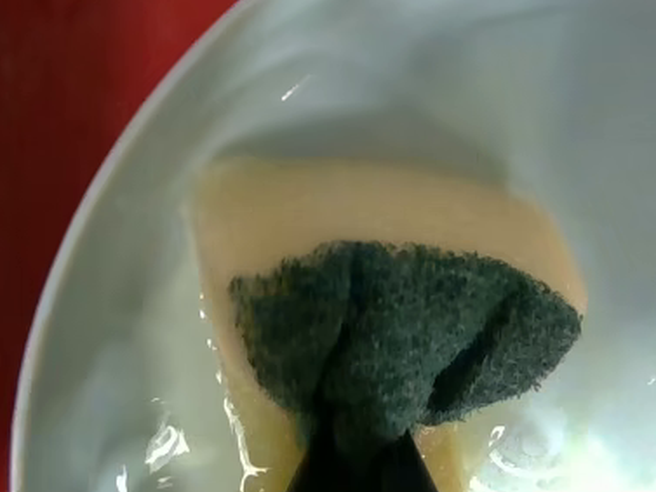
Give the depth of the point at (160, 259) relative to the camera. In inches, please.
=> 3.7 inches from the camera.
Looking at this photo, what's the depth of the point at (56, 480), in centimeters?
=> That's 9.6 centimeters.
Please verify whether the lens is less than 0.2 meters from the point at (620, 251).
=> yes
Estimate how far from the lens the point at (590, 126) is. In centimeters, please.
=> Roughly 9.9 centimeters.
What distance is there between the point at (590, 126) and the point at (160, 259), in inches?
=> About 3.1 inches, straight-line.
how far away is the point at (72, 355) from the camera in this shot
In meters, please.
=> Depth: 0.093 meters.
